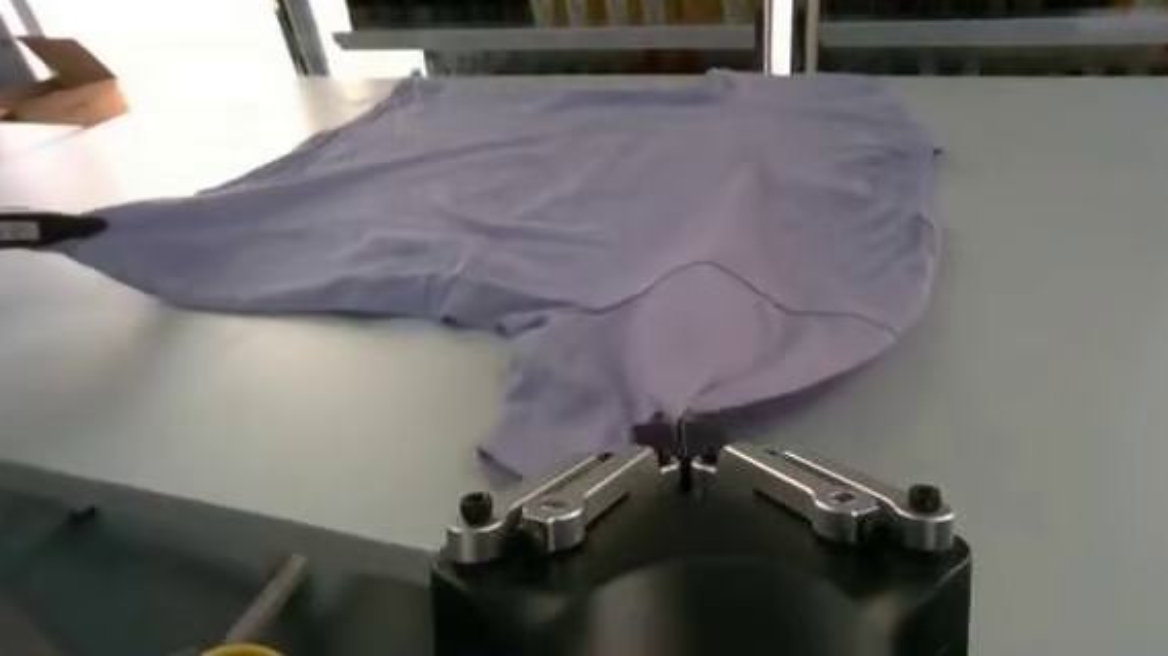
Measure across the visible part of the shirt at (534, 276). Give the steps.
Physical size ≈ 51.3 cm
Edges: (122, 282), (934, 271)
Size in pixels = √((934 - 122)² + (282 - 271)²) = 812 px
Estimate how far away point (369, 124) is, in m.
0.681
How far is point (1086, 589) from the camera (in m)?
0.234
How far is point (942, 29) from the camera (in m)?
1.078
